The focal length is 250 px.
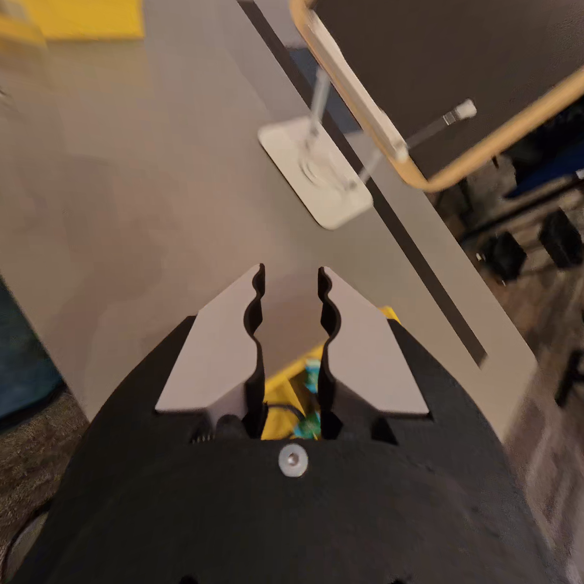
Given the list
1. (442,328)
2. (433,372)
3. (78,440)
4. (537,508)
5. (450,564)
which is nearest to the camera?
(450,564)

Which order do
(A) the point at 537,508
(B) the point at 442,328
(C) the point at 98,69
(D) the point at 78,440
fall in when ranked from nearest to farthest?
1. (C) the point at 98,69
2. (B) the point at 442,328
3. (D) the point at 78,440
4. (A) the point at 537,508

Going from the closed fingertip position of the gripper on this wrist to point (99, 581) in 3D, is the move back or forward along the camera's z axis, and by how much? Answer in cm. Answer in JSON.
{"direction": "back", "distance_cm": 11.7}

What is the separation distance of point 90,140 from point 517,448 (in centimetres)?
225.0

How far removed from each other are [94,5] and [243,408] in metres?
0.59

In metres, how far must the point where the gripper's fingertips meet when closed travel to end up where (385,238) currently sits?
0.42

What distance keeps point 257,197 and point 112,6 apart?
0.34 m

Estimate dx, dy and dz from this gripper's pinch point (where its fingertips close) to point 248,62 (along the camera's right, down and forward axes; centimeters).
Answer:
(-9.0, -46.0, 35.4)

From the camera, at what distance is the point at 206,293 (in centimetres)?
34.6

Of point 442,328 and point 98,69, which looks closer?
point 98,69

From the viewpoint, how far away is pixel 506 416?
19.66 inches

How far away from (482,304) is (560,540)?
1.89 metres

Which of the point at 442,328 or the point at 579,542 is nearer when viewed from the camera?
the point at 442,328

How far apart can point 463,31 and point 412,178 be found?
0.543 feet

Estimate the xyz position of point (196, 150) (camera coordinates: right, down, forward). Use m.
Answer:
(-0.158, -0.233, 0.402)

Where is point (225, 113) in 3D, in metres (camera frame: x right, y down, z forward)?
(-0.121, -0.326, 0.448)

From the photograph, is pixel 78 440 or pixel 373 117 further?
pixel 78 440

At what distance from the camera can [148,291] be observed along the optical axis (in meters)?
0.32

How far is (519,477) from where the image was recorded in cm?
138.0

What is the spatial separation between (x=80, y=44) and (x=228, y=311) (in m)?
0.56

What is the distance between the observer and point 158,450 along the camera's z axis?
0.178ft

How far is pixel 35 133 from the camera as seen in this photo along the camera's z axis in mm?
318

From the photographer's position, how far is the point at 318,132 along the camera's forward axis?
20.40 inches

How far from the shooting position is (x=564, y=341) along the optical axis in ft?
6.50

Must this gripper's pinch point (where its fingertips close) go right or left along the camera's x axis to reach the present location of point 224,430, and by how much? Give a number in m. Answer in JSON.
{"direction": "left", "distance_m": 0.016}

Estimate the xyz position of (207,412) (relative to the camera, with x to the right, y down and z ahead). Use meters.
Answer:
(-0.021, 0.031, 0.062)

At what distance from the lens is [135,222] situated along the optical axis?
0.34 meters
